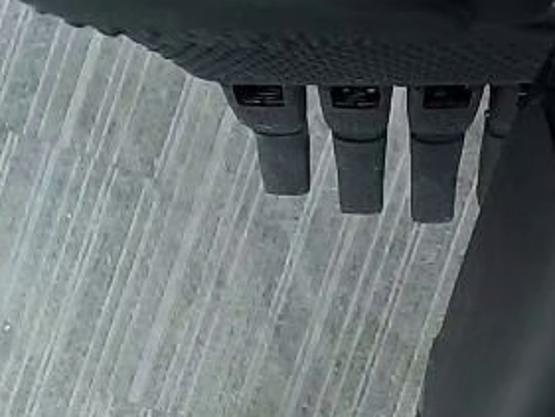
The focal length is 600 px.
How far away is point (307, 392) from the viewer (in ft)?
2.02

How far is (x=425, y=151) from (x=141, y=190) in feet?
1.74

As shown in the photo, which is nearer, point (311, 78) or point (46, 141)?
point (311, 78)

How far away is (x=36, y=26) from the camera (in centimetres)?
66.6

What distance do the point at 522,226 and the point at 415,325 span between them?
1.793ft

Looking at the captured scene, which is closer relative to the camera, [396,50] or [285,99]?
[396,50]

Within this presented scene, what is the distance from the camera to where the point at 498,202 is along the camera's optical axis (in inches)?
2.73

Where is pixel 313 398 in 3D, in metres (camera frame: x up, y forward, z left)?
(-0.192, 0.614, -0.038)

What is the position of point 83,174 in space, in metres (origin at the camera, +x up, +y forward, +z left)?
(0.034, 0.661, 0.190)

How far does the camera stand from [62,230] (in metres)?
0.67

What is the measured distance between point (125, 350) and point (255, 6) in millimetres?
635

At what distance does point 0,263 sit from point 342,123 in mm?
622

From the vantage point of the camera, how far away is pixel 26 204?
676 mm

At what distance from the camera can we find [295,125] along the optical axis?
14.4cm

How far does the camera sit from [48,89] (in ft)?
2.19

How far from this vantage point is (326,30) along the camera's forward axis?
6.8cm

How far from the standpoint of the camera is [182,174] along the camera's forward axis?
2.092 ft

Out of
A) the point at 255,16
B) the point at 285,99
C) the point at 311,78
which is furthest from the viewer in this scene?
the point at 285,99

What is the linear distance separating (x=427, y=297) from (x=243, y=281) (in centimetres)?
18.6

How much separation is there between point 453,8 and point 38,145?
2.175 feet

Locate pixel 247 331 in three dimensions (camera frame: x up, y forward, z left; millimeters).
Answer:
(-124, 628, 27)

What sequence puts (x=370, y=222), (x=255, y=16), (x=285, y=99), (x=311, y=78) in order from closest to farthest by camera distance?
(x=255, y=16) → (x=311, y=78) → (x=285, y=99) → (x=370, y=222)
